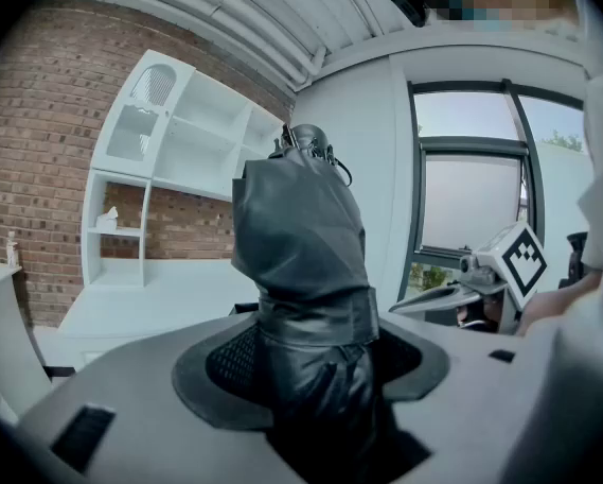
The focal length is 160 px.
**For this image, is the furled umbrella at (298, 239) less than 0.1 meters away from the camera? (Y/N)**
Y

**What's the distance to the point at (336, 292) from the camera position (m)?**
Maybe 0.08 meters.

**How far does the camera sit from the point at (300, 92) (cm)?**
Around 145 centimeters.

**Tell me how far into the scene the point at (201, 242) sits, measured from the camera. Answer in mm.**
Its depth is about 1098 millimeters.

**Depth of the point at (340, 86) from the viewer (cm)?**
Roughly 112 centimeters.

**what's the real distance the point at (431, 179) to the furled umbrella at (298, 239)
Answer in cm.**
I'd say 138 centimeters.

